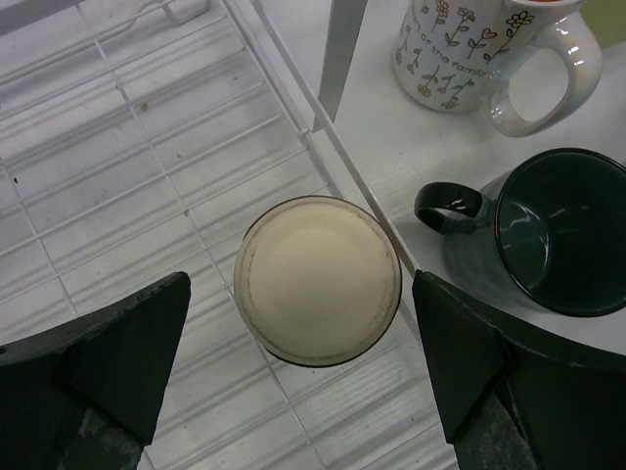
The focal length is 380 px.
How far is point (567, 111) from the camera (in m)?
0.208
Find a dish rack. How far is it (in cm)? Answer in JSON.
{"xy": [153, 131], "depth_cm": 28.2}
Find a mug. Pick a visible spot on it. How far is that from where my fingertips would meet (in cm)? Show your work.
Where the fingertips would meet: at (297, 301), depth ≈ 14.8 cm
Mug: at (460, 48), depth ≈ 21.9 cm
Forward = object depth − fingertip depth = 21.9 − 14.8 = 7.1 cm
Right of the fingertips ≈ 9.0 cm
Down from the fingertips ≈ -13.4 cm
Total distance = √(forward² + right² + down²) = √(7.1² + 9.0² + (-13.4)²) = 17.6 cm
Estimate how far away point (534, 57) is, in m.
0.304
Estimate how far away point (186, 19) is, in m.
0.293
